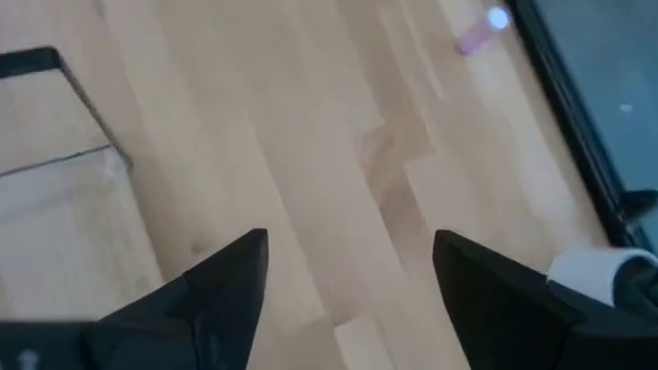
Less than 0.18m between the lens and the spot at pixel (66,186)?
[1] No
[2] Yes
1
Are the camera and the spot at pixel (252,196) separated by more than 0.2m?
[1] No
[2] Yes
2
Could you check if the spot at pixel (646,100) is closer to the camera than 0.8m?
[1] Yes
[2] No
1
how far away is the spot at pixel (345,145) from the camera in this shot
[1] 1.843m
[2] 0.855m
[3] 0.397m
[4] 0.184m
3
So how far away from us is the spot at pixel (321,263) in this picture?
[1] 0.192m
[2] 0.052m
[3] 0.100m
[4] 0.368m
4
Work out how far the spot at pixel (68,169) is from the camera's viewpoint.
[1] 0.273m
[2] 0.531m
1
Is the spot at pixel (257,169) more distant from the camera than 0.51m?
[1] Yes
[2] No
2
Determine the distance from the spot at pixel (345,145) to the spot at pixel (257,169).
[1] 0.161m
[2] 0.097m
2
